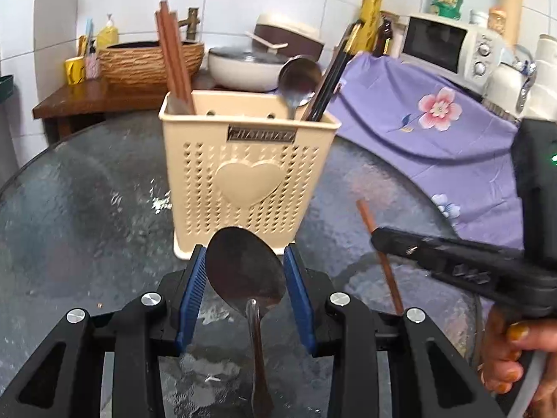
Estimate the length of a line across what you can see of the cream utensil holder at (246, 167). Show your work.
True size ~ 13.0 cm
Opposite edges: (168, 176), (322, 167)
Size in pixels = sqrt((322 - 168)**2 + (176 - 167)**2) = 154 px
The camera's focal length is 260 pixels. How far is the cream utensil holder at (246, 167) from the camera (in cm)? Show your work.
Distance from the camera = focal length * true size / size in pixels = 260 * 13.0 / 154 = 21.9 cm
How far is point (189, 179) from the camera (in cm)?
20.3
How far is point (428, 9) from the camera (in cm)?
73.9
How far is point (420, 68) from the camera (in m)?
0.761
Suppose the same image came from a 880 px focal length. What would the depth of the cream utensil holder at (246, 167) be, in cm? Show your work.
Distance from the camera = focal length * true size / size in pixels = 880 * 13.0 / 154 = 74.3 cm
